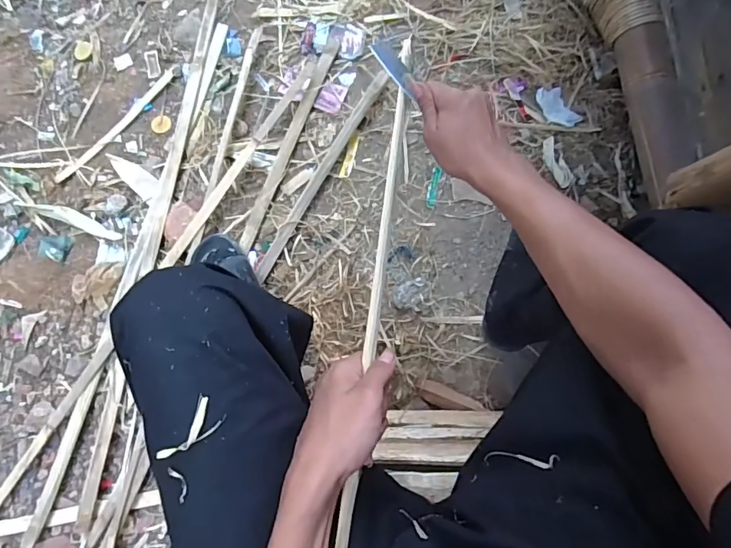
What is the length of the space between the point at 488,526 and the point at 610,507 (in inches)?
3.75

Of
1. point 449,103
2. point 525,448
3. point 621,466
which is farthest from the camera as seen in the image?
point 449,103

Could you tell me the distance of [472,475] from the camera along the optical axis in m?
0.452

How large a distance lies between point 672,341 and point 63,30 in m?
1.119

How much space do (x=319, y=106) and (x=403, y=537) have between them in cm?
73.1

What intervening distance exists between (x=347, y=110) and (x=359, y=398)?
657 millimetres

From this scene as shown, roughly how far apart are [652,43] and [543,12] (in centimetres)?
32.7

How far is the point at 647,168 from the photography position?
0.637 m

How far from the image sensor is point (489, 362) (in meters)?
0.833

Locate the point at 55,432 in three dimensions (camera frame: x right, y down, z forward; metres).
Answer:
(-0.536, 0.274, 0.805)

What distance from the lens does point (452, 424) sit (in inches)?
27.72

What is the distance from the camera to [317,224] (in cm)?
86.3

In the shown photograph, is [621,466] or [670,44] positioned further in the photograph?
[670,44]

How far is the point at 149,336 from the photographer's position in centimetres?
34.9

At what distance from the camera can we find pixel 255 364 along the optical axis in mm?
372

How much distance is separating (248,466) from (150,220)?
2.094ft

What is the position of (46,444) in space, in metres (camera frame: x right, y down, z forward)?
(-0.552, 0.296, 0.805)

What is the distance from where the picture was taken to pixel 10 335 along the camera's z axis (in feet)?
2.747

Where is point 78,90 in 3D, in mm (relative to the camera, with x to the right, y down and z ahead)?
(-558, -358, 896)

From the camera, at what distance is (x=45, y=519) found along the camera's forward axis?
77.8 cm

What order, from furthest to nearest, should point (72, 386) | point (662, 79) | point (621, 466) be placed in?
1. point (72, 386)
2. point (662, 79)
3. point (621, 466)

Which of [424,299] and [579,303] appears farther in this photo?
[424,299]

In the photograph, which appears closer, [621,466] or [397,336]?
[621,466]
